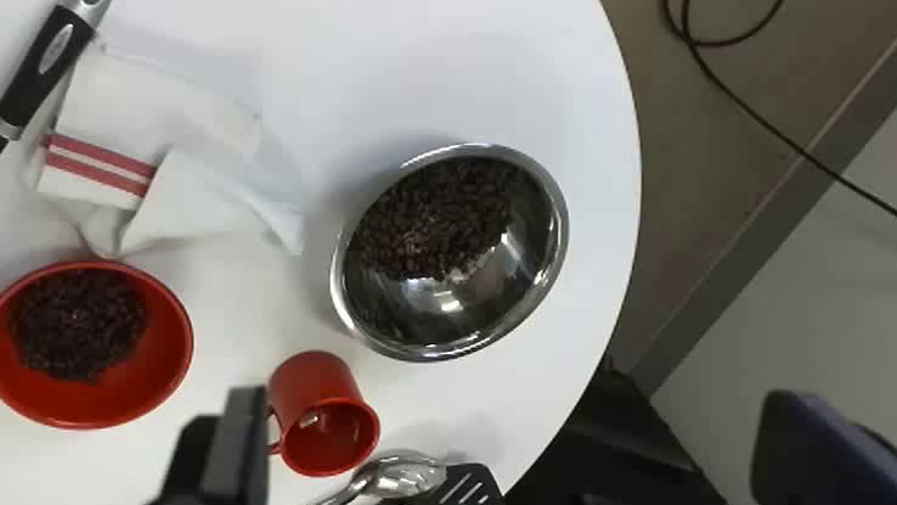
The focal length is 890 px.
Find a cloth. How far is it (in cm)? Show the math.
Pixel: (153, 174)
Edge pixels: (54, 129), (301, 231)
Size in pixels = sqrt((301 - 54)^2 + (231 - 129)^2) = 267 px
True size ≈ 19.6 cm
Distance from the camera = focal length * true size / size in pixels = 890 * 19.6 / 267 = 65.3 cm
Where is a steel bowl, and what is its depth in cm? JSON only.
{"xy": [423, 320], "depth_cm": 79.5}
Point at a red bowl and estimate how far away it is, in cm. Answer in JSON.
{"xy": [67, 405], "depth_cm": 74.0}
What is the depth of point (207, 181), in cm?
65.2
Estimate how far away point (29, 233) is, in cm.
68.6
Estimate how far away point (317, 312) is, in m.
0.785
